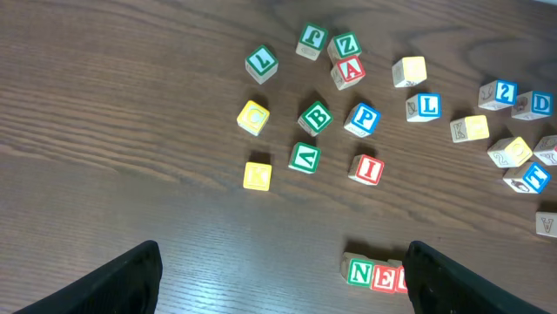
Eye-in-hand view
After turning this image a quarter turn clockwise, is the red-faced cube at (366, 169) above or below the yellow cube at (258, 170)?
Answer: Below
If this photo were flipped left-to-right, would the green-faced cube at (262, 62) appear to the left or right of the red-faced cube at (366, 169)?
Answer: Right
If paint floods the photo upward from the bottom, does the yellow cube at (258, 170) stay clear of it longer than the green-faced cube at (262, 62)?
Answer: No
